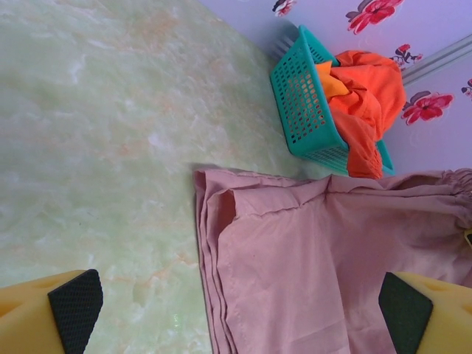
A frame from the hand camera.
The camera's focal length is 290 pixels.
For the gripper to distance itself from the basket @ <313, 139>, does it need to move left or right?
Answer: left
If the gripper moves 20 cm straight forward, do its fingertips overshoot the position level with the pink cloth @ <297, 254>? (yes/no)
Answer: no
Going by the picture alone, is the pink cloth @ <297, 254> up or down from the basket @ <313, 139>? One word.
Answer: down
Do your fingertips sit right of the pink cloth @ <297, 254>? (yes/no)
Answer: no
